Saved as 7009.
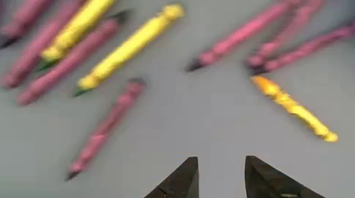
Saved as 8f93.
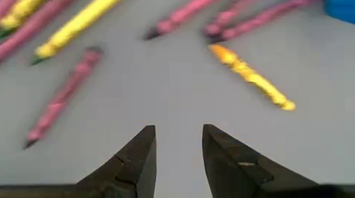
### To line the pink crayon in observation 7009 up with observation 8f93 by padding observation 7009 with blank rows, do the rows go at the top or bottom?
bottom

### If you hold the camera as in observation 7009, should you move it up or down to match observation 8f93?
down

